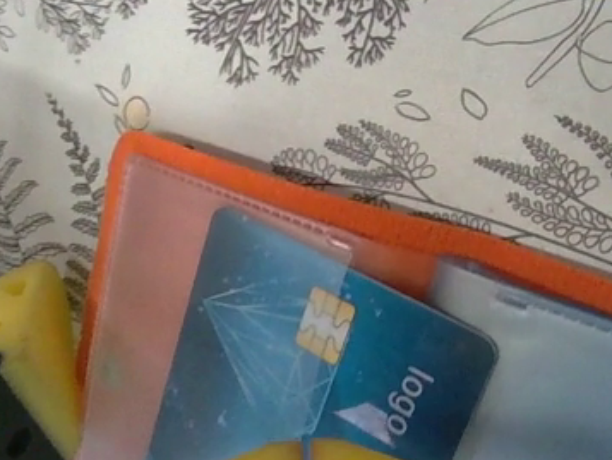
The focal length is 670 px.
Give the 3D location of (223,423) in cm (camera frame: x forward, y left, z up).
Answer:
(13.0, 1.6, -3.7)

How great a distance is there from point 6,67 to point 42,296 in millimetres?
61

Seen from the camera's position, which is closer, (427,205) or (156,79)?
(427,205)

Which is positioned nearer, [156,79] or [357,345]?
[357,345]

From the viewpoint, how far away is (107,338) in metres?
0.147

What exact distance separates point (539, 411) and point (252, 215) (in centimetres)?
5.8

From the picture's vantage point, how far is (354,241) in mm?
113

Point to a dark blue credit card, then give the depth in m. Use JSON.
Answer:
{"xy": [259, 357], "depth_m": 0.124}

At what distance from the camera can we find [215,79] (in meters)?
0.131

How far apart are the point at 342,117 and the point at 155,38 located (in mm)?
47

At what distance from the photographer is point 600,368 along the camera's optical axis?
0.097 meters

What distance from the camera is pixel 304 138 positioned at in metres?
0.122

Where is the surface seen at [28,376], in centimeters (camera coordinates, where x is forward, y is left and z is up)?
(12.4, 5.2, -2.7)

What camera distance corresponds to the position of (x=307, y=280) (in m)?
0.117

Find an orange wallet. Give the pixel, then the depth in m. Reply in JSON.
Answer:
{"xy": [259, 177], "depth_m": 0.123}

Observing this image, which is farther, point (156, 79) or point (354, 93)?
point (156, 79)

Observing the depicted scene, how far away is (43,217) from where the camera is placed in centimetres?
16.0

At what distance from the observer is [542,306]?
3.93 inches

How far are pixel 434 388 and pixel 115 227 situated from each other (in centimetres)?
7.5
